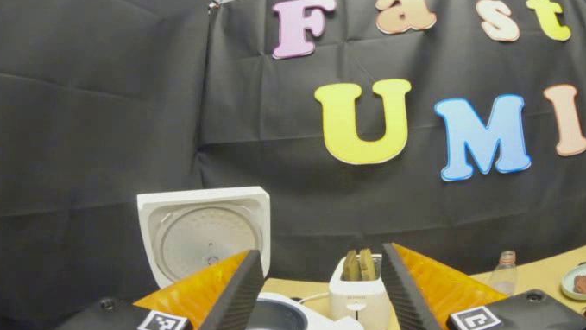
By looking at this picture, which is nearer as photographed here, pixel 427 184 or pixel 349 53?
pixel 427 184

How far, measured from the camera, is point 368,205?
94.4cm

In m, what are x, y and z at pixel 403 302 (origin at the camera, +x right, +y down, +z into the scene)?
(0.046, 0.071, 0.102)

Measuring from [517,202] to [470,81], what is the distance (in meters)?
0.53

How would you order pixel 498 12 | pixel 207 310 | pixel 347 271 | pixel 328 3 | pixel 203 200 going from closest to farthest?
pixel 207 310 → pixel 203 200 → pixel 347 271 → pixel 498 12 → pixel 328 3

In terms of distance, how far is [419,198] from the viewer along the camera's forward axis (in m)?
0.88

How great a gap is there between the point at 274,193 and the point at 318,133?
1.013 ft

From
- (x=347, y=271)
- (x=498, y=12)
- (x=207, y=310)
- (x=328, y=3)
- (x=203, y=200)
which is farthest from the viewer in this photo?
(x=328, y=3)

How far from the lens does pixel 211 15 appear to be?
4.203ft

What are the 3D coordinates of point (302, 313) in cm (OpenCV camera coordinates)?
(1.0, 33.1, 46.8)

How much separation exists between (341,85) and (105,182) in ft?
3.08

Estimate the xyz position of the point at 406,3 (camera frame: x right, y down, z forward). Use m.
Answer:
(0.476, -0.768, 0.907)

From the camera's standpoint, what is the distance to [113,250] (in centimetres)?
74.5

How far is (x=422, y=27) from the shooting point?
0.88m

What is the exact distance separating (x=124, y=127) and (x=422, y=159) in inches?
41.52

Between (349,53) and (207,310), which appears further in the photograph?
(349,53)

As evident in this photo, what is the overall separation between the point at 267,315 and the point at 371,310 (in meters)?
0.23

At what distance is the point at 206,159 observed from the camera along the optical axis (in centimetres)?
116.3

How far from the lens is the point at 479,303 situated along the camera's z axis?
75 mm

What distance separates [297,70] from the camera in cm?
107.6

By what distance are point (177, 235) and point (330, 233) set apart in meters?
0.64

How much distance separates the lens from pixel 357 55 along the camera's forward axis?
987mm

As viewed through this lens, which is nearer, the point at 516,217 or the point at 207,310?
the point at 207,310
